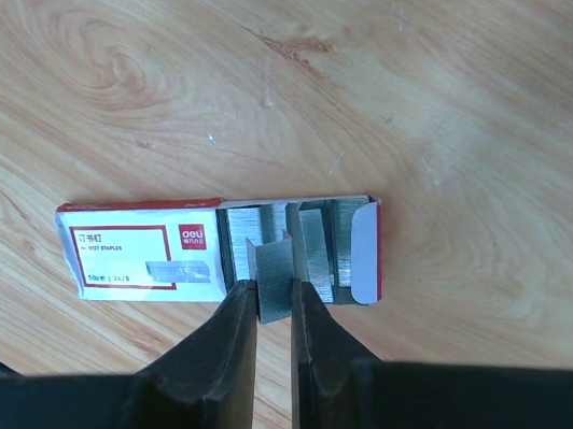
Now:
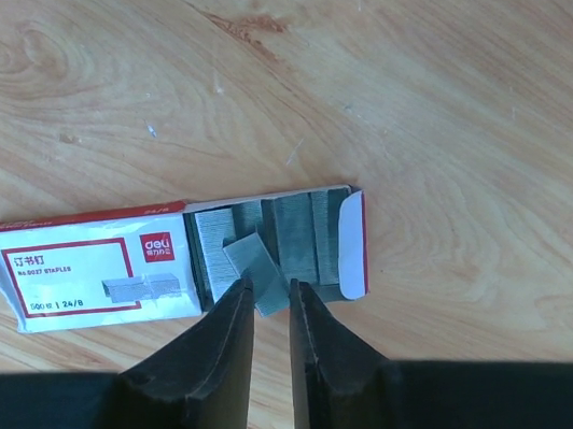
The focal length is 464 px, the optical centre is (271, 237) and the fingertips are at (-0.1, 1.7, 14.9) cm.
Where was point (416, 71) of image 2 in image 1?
[456, 87]
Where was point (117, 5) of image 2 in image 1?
[187, 31]
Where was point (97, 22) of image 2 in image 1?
[170, 45]
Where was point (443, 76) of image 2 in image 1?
[484, 92]
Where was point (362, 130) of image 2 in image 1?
[402, 143]
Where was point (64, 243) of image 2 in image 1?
[117, 225]
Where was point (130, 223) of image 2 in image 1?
[172, 213]
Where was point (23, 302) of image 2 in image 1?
[83, 273]
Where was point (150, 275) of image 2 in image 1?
[185, 261]
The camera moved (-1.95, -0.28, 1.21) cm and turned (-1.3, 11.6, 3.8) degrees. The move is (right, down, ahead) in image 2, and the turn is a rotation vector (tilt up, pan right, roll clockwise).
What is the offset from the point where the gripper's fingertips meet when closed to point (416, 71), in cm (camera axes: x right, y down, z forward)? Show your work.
Match in image 1: (456, 87)
Lens distortion: small
Without the rotation = (456, 87) rotated by (1.3, -11.6, -3.8) degrees = (345, 75)
Parallax in x = 345 - 416 = -71 px
Pixels from centre = 345 - 271 = 74 px
Depth = (focal length × move right - pixels from centre × move ahead) / parallax = (464 × (-1.95) - 74 × 1.21) / (-71) = (-904.8 - 89.54) / (-71) = -994.34 / (-71) = 14.0 cm
Right of the camera = (x - centre x) × depth / focal length = (416 - 271) × 14.0 / 464 = 4.4 cm
Down from the camera = (y - centre y) × depth / focal length = (71 - 237) × 14.0 / 464 = -5.0 cm
Offset = (right, down, depth) - fingertips = (4.4, -5.0, 14.0) - (-0.1, 1.7, 14.9) = (4.5, -6.7, -0.9) cm
If I closed now, would that point be between the fingertips? no
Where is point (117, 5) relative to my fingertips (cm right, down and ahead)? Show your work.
Match in image 1: (187, 31)
Lens distortion: small
Without the rotation = (187, 31) rotated by (1.3, -11.6, -3.8) degrees = (68, 14)
Parallax in x = 68 - 117 = -49 px
Pixels from centre = 68 - 271 = -203 px
Depth = (focal length × move right - pixels from centre × move ahead) / parallax = (464 × (-1.95) - (-203) × 1.21) / (-49) = (-904.8 - (-245.63)) / (-49) = -659.17 / (-49) = 13.5 cm
Right of the camera = (x - centre x) × depth / focal length = (117 - 271) × 13.5 / 464 = -4.5 cm
Down from the camera = (y - centre y) × depth / focal length = (5 - 237) × 13.5 / 464 = -6.8 cm
Offset = (right, down, depth) - fingertips = (-4.5, -6.8, 13.5) - (-0.1, 1.7, 14.9) = (-4.4, -8.5, -1.4) cm
If I closed now, would that point be between the fingertips? no
